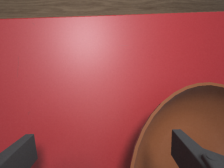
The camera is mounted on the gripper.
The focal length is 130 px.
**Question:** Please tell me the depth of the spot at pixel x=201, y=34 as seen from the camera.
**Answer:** 19.0 centimeters.

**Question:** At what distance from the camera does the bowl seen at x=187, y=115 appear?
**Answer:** 16.6 centimeters.

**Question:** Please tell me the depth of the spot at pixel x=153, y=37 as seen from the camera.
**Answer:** 17.0 centimeters.

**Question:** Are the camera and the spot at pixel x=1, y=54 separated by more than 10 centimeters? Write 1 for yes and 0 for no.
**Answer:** 1

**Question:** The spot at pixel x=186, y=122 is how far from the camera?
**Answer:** 16.6 centimeters.

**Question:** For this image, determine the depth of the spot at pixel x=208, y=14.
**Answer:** 19.7 centimeters.

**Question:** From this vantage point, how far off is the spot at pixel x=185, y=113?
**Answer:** 16.4 centimeters.

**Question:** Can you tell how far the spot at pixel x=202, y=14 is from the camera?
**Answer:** 19.4 centimeters.

